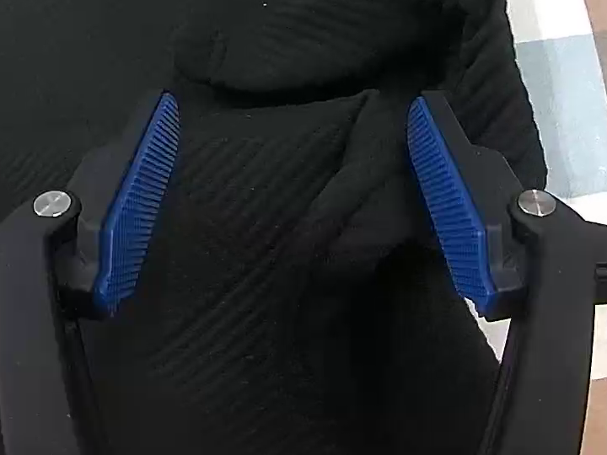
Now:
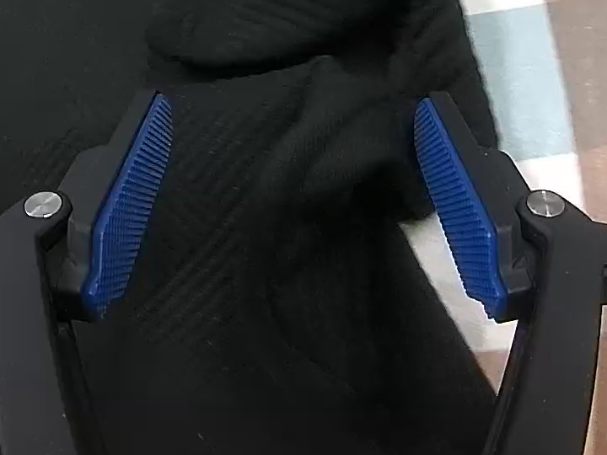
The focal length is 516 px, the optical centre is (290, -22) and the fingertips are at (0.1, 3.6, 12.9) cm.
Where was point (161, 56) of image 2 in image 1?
[189, 80]
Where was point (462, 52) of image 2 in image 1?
[510, 82]
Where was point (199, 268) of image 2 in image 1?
[232, 306]
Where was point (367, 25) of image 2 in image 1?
[413, 52]
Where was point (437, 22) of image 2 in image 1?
[487, 51]
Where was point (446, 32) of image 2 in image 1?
[495, 62]
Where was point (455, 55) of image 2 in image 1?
[503, 85]
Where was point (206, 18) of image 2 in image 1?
[236, 38]
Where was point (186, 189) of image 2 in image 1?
[220, 224]
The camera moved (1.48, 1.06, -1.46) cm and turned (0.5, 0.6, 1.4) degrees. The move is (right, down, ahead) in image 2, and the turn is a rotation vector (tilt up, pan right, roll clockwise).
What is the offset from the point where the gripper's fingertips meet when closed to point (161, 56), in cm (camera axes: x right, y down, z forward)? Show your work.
In image 1: (189, 80)
Lens distortion: small
Corrected for the turn = (189, 80) rotated by (-0.5, -0.6, -1.4) degrees = (186, 87)
Parallax in y = 87 - 56 = 31 px
Pixels from centre = 87 - (-22) = 109 px
Depth = (focal length · move down - pixels from centre · move ahead) / parallax = (516 · 1.06 - 109 · (-1.46)) / 31 = (546.96 - (-159.14)) / 31 = 706.1 / 31 = 22.8 cm
Right of the camera ≈ -5.9 cm
Down from the camera ≈ 3.6 cm
From the fingertips = (right, down, depth) - fingertips = (-5.9, 3.6, 22.8) - (0.1, 3.6, 12.9) = (-6.0, 0.0, 9.9) cm
Between the fingers? no
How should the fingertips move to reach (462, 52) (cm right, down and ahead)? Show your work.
In image 1: (510, 82)
Lens distortion: too large to triangulate
Depth by eye ≈ 18.6 cm
Right of the camera ≈ 6.5 cm
Down from the camera ≈ 2.8 cm
From the fingertips = (right, down, depth) - fingertips = (6.5, 2.8, 18.6) - (0.1, 3.6, 12.9) = (6.4, -0.8, 5.7) cm
Between the fingers? no
